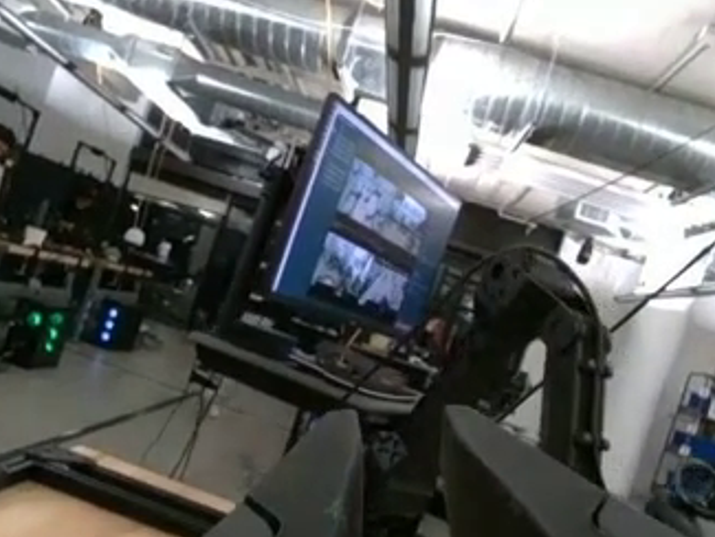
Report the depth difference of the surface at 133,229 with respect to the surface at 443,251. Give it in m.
3.58
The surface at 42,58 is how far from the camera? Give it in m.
5.39
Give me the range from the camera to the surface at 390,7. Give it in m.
2.96
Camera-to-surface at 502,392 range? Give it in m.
0.73
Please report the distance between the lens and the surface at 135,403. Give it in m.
4.76
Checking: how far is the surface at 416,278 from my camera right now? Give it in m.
1.86
